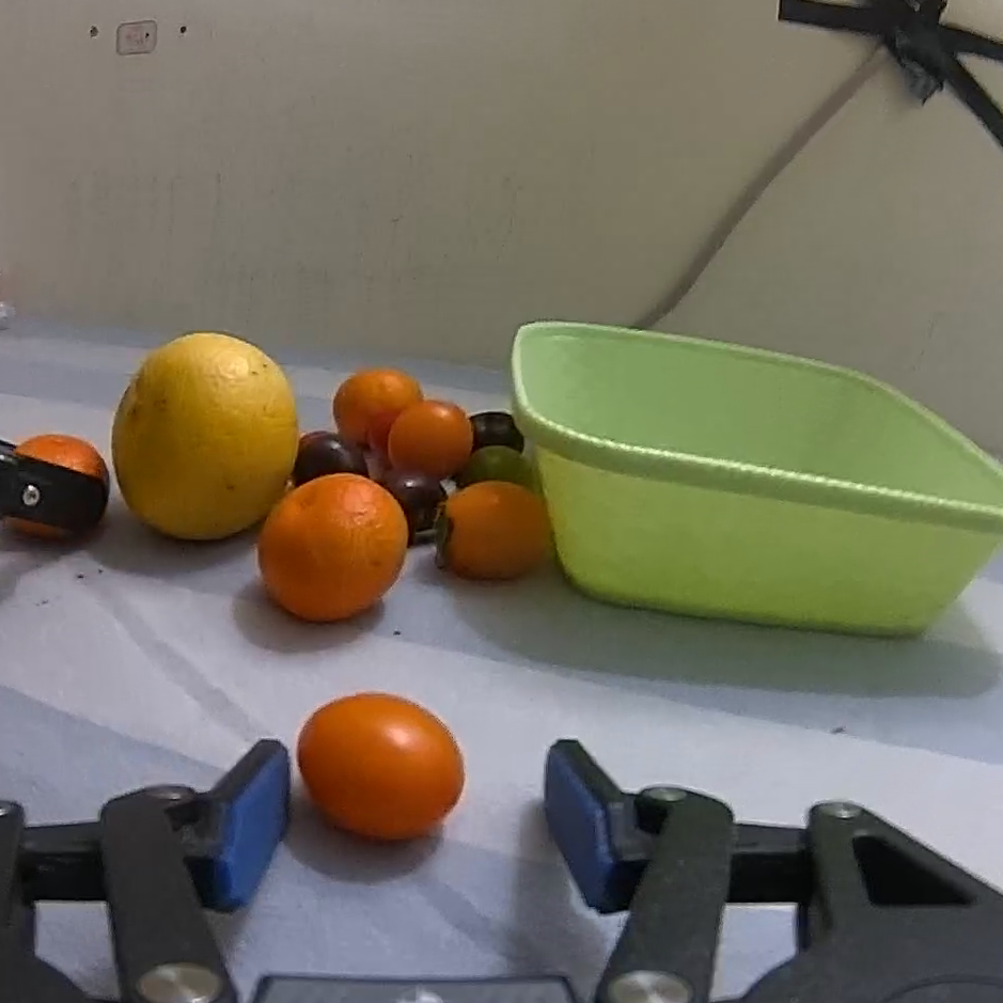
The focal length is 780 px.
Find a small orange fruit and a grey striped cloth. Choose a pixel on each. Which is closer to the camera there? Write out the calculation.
Small orange fruit: at (380, 767), depth ≈ 12.5 cm
Grey striped cloth: at (754, 740), depth ≈ 18.1 cm
Depths: 12.5 < 18.1
Closer to the camera: small orange fruit
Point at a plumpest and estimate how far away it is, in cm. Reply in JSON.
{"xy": [205, 437], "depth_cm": 22.8}
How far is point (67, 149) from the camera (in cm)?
50.8
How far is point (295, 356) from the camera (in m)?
0.50
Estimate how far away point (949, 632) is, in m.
0.23
